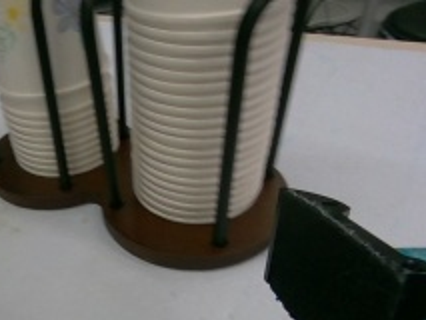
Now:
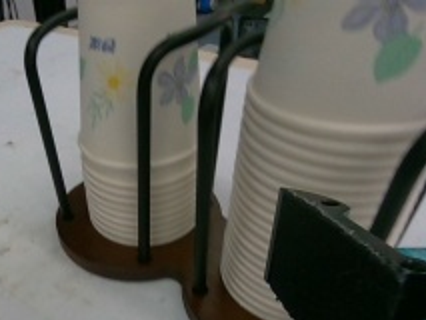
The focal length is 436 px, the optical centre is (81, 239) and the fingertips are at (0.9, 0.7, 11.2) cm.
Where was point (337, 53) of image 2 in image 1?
out of view
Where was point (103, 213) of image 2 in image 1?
[23, 148]
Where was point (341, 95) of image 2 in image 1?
out of view
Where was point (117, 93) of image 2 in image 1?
[17, 23]
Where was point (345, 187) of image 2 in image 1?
[208, 72]
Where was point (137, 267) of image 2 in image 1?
[60, 195]
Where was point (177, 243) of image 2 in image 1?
[95, 170]
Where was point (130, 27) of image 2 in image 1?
out of view
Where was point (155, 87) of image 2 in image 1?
[48, 13]
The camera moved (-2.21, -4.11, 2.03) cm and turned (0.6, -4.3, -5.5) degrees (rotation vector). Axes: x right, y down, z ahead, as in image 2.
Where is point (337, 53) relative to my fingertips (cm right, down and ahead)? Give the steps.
In image 1: out of view, so can't triangulate
Depth by eye ~ 13.4 cm
Right of the camera = (x - centre x) * depth / focal length = (337 - 81) * 13.4 / 436 = 7.9 cm
Down from the camera = (y - centre y) * depth / focal length = (53 - 239) * 13.4 / 436 = -5.7 cm
Offset = (right, down, depth) - fingertips = (7.9, -5.7, 13.4) - (0.9, 0.7, 11.2) = (7.0, -6.4, 2.2) cm
Would closing now pinch that exact spot? no
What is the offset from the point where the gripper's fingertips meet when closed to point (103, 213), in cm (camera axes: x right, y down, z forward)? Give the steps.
In image 1: (23, 148)
Lens distortion: small
Without the rotation = (23, 148) rotated by (-0.6, 4.3, 5.5) degrees = (65, 150)
Disparity in y = 150 - 213 = -63 px
Pixels from centre = 150 - 239 = -89 px
Depth = (focal length * move down - pixels from centre * move ahead) / disparity = (436 * (-4.11) - (-89) * 2.03) / (-63) = (-1791.96 - (-180.67)) / (-63) = -1611.29 / (-63) = 25.6 cm
Right of the camera = (x - centre x) * depth / focal length = (103 - 81) * 25.6 / 436 = 1.3 cm
Down from the camera = (y - centre y) * depth / focal length = (213 - 239) * 25.6 / 436 = -1.5 cm
Offset = (right, down, depth) - fingertips = (1.3, -1.5, 25.6) - (0.9, 0.7, 11.2) = (0.4, -2.2, 14.4) cm
Would closing now pinch that exact spot? no
